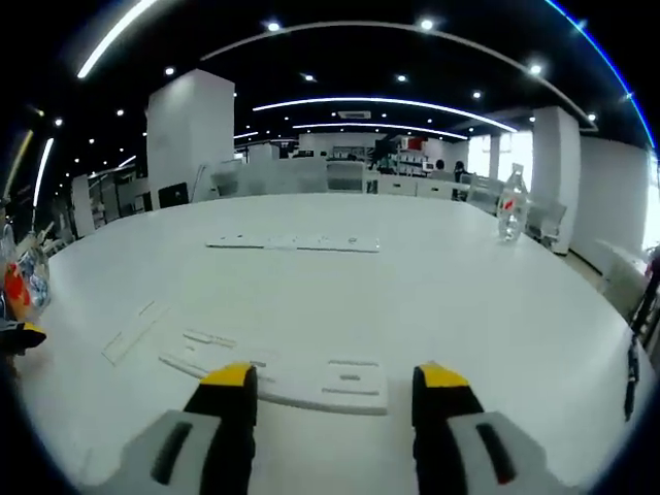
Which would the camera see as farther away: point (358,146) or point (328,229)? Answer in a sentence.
That would be point (358,146).

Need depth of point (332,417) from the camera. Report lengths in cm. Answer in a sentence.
That's 10.2 cm.

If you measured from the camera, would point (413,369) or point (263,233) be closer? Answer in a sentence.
Point (413,369) sits closer.

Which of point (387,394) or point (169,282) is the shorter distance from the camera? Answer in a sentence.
Point (387,394) sits closer.

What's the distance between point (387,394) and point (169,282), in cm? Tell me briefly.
roughly 29.0 cm

